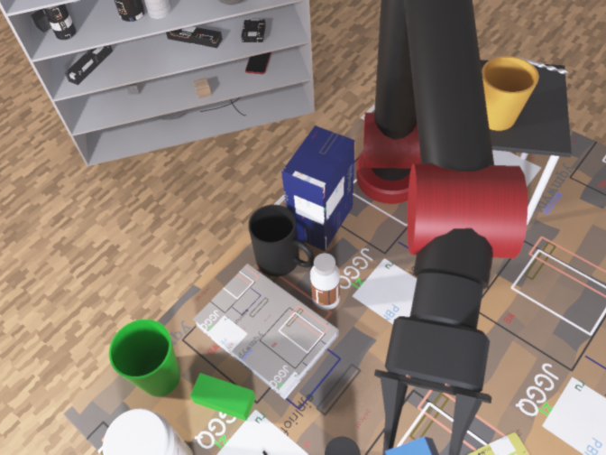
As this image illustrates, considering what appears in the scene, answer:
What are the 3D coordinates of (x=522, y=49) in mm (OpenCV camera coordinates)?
(874, -710, 2420)

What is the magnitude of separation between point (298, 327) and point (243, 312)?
0.283ft

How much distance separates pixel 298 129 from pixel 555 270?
4.730 ft

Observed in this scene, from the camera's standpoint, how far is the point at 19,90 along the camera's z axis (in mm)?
2458

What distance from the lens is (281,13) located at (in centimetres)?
209.8

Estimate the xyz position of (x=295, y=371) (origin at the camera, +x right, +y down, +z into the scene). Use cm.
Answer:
(-1.1, 20.2, 83.7)

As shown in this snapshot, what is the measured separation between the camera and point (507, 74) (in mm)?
828

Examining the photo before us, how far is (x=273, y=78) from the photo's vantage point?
215.9 cm

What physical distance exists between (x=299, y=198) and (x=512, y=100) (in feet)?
1.039

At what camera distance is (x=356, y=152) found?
1086 millimetres

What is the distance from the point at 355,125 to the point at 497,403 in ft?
1.797

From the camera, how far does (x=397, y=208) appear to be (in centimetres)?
101.3

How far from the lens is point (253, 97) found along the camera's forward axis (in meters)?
2.344

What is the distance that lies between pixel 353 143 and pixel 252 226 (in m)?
0.196

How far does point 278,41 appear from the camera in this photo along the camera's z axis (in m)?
2.016

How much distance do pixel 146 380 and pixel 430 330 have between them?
407 millimetres

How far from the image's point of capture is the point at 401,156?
36.84 inches

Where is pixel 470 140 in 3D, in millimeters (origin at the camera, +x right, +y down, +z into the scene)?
(156, -81, 566)
